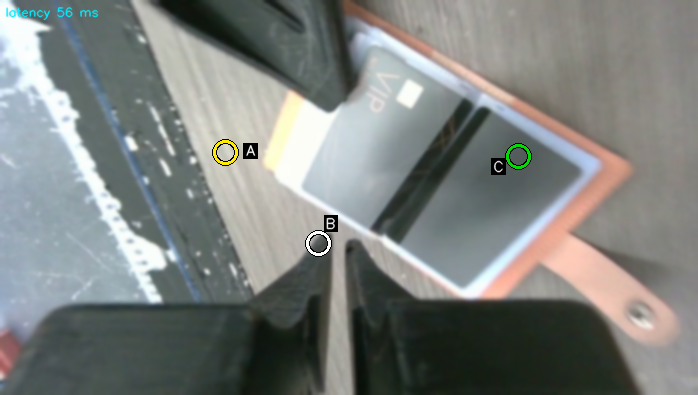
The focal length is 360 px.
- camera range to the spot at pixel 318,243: 13.5 centimetres
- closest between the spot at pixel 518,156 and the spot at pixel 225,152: the spot at pixel 518,156
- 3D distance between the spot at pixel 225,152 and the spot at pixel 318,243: 13.2 centimetres
